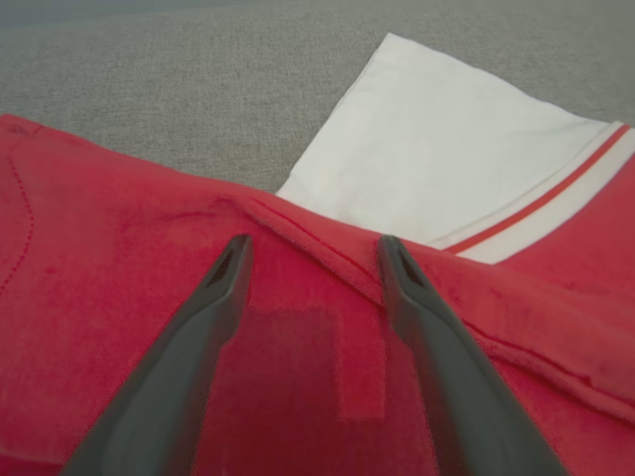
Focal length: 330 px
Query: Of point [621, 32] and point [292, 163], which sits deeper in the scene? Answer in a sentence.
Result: Of point [621, 32] and point [292, 163], the more remote from the camera is point [621, 32].
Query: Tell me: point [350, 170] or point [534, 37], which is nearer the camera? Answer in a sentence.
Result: When point [350, 170] and point [534, 37] are compared by distance to the camera, the closer is point [350, 170].
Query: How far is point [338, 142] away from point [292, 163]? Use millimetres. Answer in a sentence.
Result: Measured point to point, point [338, 142] and point [292, 163] are 22 mm apart.
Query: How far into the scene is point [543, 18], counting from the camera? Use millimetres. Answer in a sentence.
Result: From the viewpoint of this photo, point [543, 18] is 162 mm away.
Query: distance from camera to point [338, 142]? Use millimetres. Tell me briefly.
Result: The distance from the camera to point [338, 142] is 130 mm.
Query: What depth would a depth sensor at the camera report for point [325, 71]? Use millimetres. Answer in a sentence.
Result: From where the picture was taken, point [325, 71] is about 141 mm away.
